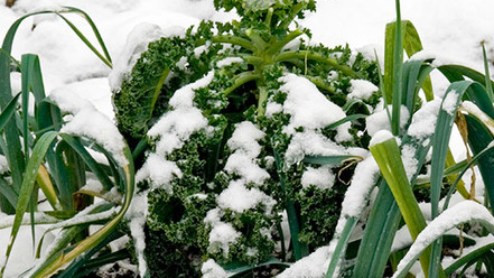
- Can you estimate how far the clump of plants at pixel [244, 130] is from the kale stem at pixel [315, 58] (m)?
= 0.17
